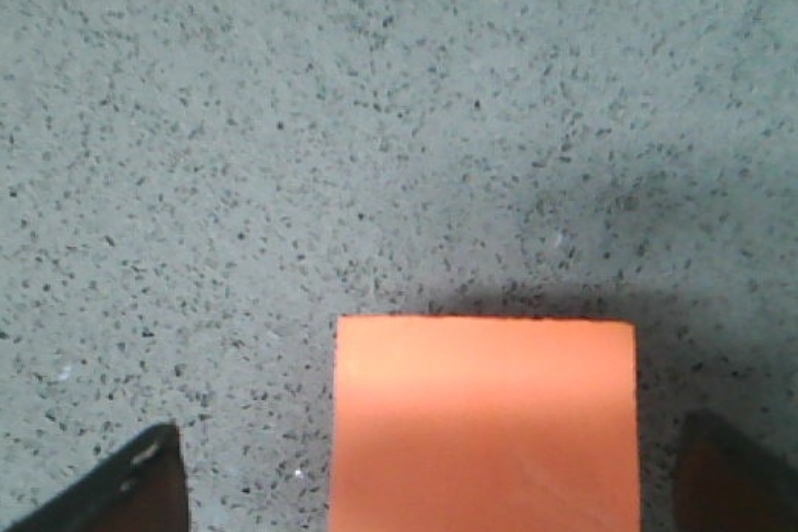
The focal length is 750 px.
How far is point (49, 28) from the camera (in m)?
0.240
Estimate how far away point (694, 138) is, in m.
0.225
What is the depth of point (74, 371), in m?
0.213
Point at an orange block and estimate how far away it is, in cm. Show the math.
Pixel: (486, 531)
Opposite edges: (331, 485), (637, 485)
Size in the image = 637 - 331 = 306 px
True size: about 5.8 cm
Depth = focal length * true size / size in the image = 750 * 5.8 / 306 = 14.2 cm
